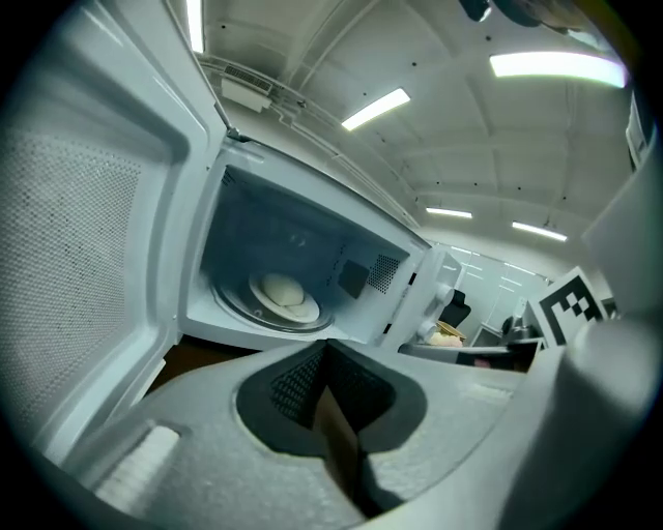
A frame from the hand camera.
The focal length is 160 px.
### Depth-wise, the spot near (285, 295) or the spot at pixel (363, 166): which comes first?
the spot near (285, 295)

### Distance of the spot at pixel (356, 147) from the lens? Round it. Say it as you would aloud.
ten feet

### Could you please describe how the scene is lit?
The room is brightly lit by long white ceiling lights.

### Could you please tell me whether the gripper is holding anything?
It doesn't appear to be holding anything.

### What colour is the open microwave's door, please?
White

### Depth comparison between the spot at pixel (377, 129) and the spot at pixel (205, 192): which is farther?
the spot at pixel (377, 129)

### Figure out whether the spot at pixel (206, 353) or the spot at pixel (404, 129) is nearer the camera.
the spot at pixel (206, 353)

